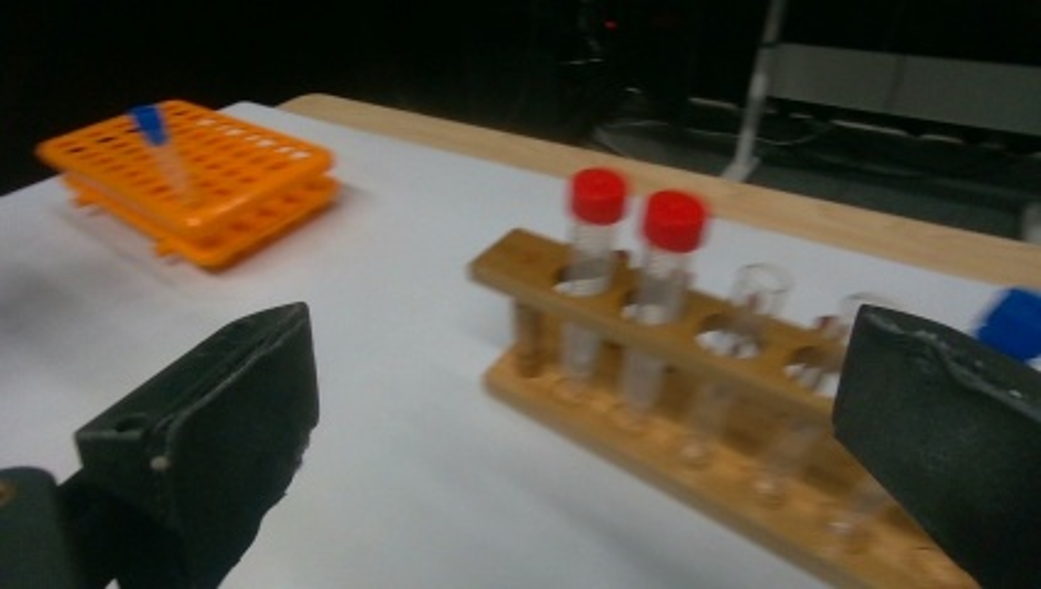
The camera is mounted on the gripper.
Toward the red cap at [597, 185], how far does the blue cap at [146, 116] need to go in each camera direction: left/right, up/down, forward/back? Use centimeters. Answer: right: 24.2, down: 6.7, back: 12.9
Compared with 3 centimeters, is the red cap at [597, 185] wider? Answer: no
